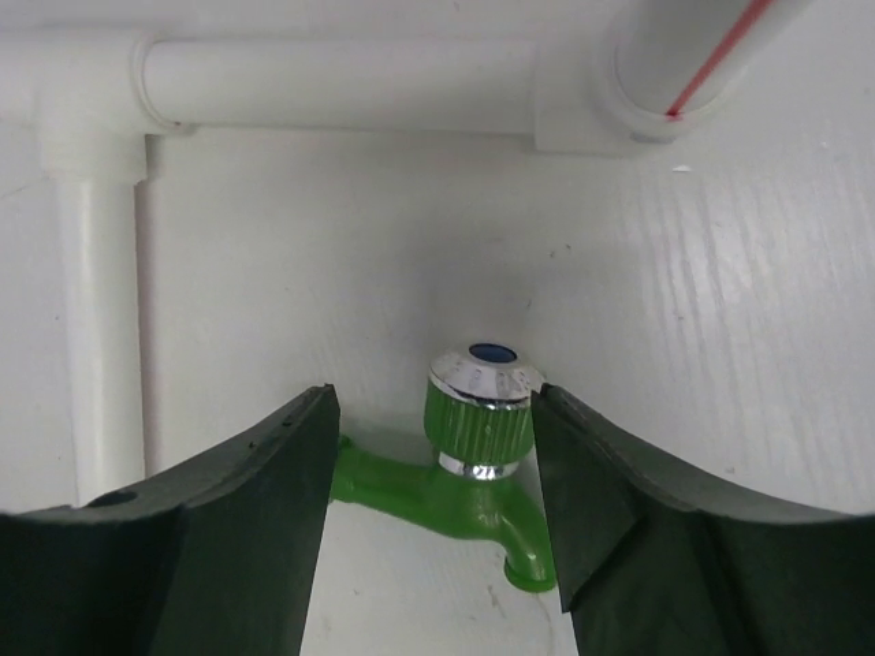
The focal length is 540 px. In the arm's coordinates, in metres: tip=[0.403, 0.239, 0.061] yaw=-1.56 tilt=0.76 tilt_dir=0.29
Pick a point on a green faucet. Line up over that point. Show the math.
Green faucet: pixel (466, 498)
Spot straight below the gripper: (444, 378)
Offset right in the image ≈ 0.007 m
Offset up in the image ≈ -0.041 m
Image right, in the arm's axes = (cos(yaw), sin(yaw)) = (cos(-1.56), sin(-1.56)) = (0.011, -1.000)
Image up, in the arm's axes = (-sin(yaw), cos(yaw)) = (1.000, 0.011)
Move = offset right × image right + offset up × image up = 0.007 × (0.011, -1.000) + (-0.041) × (1.000, 0.011) = (-0.041, -0.007) m
Goal = tip + move = (0.403, 0.239) + (-0.041, -0.007) = (0.362, 0.232) m
Distance to move = √((-0.041)² + (-0.007)²) = 0.042 m
Lined up to begin with (within 0.02 m)? 0.042 ≥ 0.02, so no
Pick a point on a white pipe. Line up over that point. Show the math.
White pipe: pixel (96, 208)
Spot straight below the gripper: (444, 378)
Offset right in the image ≈ -0.127 m
Offset up in the image ≈ 0.053 m
Image right, in the arm's axes = (cos(yaw), sin(yaw)) = (cos(-1.56), sin(-1.56)) = (0.011, -1.000)
Image up, in the arm's axes = (-sin(yaw), cos(yaw)) = (1.000, 0.011)
Move = offset right × image right + offset up × image up = -0.127 × (0.011, -1.000) + 0.053 × (1.000, 0.011) = (0.052, 0.128) m
Goal = tip + move = (0.403, 0.239) + (0.052, 0.128) = (0.455, 0.367) m
Distance to move = √(0.052² + 0.128²) = 0.138 m
Lined up to begin with (within 0.02 m)? 0.138 ≥ 0.02, so no
